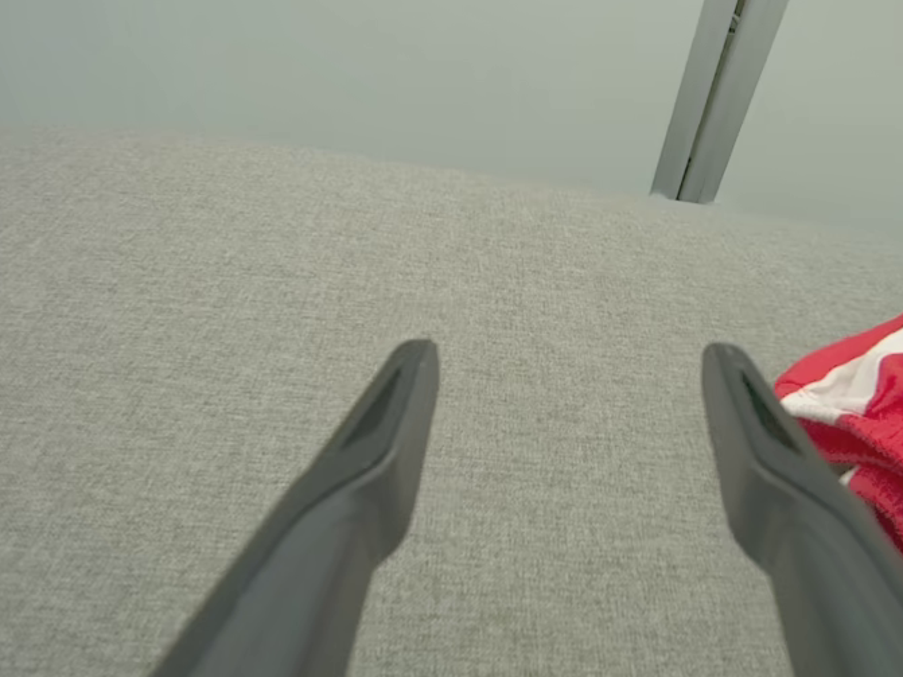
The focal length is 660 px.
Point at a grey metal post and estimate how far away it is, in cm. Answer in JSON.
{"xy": [746, 27], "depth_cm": 63.0}
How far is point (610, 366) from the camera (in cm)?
25.1
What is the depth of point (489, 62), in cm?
63.9
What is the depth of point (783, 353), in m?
0.28
